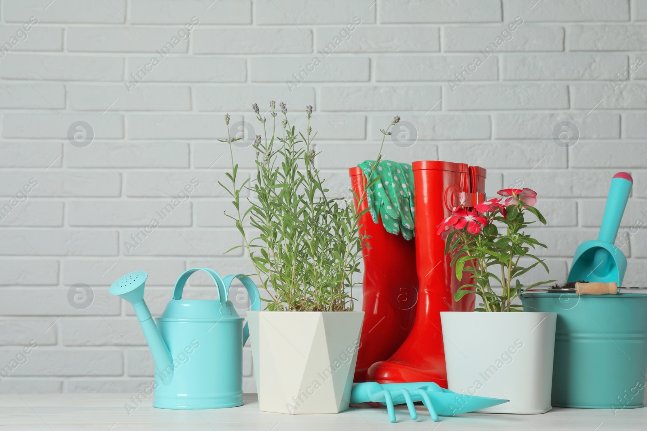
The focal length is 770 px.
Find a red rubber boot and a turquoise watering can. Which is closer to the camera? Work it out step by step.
Red rubber boot: at (433, 272), depth ~ 127.4 cm
Turquoise watering can: at (194, 342), depth ~ 115.3 cm
Depths: 115.3 < 127.4
Closer: turquoise watering can
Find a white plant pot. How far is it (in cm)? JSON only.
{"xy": [501, 358], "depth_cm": 109.0}
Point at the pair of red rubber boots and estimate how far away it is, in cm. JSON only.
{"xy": [413, 278], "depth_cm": 137.9}
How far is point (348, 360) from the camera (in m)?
1.109
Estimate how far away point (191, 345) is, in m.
1.153
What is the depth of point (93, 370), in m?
1.707
